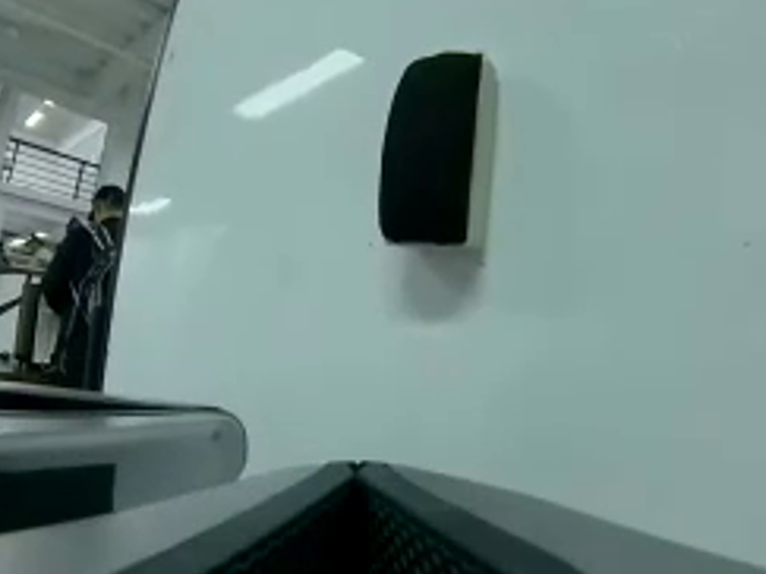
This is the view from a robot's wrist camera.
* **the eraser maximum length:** 103 millimetres.
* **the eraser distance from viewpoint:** 238 millimetres.
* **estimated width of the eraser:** 58 millimetres.
